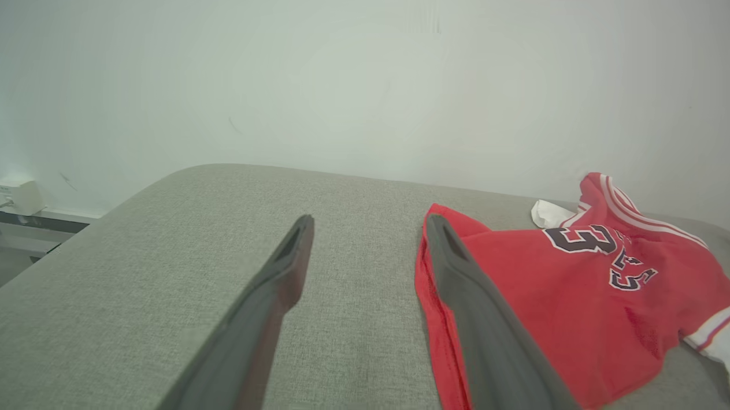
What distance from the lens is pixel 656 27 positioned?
0.508 m

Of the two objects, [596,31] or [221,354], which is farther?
[596,31]

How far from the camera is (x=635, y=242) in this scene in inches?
13.43

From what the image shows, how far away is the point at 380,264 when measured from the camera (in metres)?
0.276

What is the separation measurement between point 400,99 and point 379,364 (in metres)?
0.518

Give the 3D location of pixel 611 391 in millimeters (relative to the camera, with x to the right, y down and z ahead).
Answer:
(178, 135, 184)

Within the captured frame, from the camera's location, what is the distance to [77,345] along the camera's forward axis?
18.5 centimetres

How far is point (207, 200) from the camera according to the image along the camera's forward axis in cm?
36.2

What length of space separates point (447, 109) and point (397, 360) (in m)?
0.526

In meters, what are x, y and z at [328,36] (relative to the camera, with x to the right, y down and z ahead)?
(-0.068, -0.323, 0.540)

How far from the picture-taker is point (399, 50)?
54.7 centimetres

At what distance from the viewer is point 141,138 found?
632 millimetres

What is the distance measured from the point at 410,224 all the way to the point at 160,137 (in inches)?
24.37

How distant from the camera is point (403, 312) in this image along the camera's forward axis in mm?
230

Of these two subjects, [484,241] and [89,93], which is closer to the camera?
[484,241]

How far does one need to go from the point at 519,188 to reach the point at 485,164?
0.363 ft

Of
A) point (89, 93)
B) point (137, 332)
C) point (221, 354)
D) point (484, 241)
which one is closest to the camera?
point (221, 354)

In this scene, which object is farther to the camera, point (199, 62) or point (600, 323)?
point (199, 62)

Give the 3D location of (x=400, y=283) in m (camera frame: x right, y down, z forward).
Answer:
(0.034, 0.073, 0.257)

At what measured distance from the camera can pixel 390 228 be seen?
329 millimetres

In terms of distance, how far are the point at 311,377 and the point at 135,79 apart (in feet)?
2.309

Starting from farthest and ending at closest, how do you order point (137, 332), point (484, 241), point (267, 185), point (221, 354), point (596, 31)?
point (596, 31) > point (267, 185) > point (484, 241) > point (137, 332) > point (221, 354)

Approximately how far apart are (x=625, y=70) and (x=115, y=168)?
1155mm
